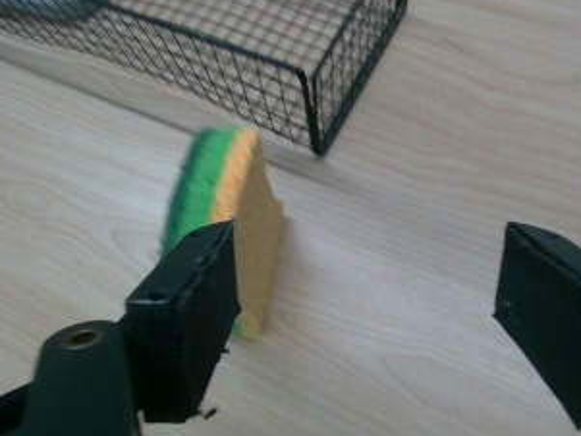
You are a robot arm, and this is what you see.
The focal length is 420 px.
Q: Distance of the sponge at (x=224, y=195) from the lens? Roughly is fine. Reply in plain English.
A: It's about 0.15 meters away.
Q: How far away from the viewer does the spot at (x=495, y=382) sit? Roughly is fine. Reply in plain English.
A: That's 0.20 meters.
Q: What depth does the camera see the spot at (x=68, y=107) at? Roughly is fine. Reply in plain English.
A: 0.31 meters or so.
Q: How far into the scene is the spot at (x=410, y=292), counting from the camera? Roughly is fine. Reply in plain English.
A: Roughly 0.23 meters from the viewpoint.
Q: What's the range from the camera to the spot at (x=419, y=24)? Roughly is fine. Reply in plain English.
A: It's about 0.30 meters away.
Q: The spot at (x=489, y=81) is how far from the camera? Roughly is fine. Reply in plain English.
A: Looks like 0.27 meters.
Q: What's the camera's distance to the spot at (x=20, y=230)? Roughly is fine. Reply in plain English.
A: 0.28 meters from the camera.
Q: Is the spot at (x=537, y=222) nearer than 0.37 meters to the camera or not? (yes/no)
A: Yes.
